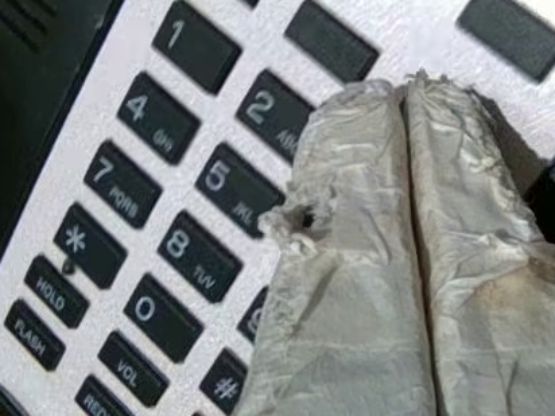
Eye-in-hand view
Find the depth of point (193, 284). No need to be exact. Answer: Roughly 16 cm.
What's the length of the vector from point (280, 43) to point (226, 201)? No need to be exact. Answer: Roughly 3 cm.
Give me the depth of point (221, 247). No need to be exact. Answer: Roughly 16 cm.
